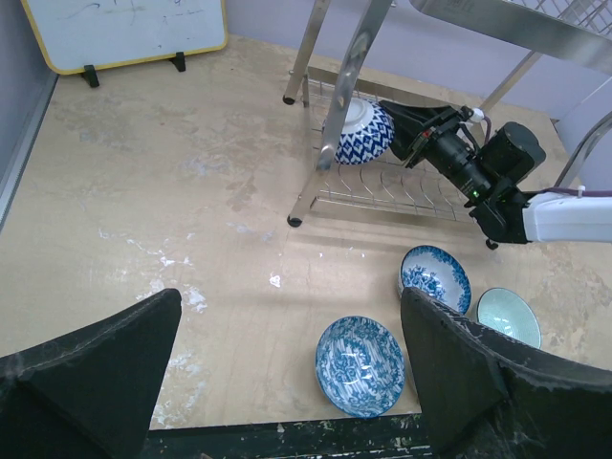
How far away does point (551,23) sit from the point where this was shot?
32.6 centimetres

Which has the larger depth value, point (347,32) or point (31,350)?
Point (347,32)

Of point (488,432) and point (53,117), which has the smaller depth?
Point (488,432)

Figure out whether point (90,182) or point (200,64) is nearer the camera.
Point (90,182)

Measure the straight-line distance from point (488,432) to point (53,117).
64.9 centimetres

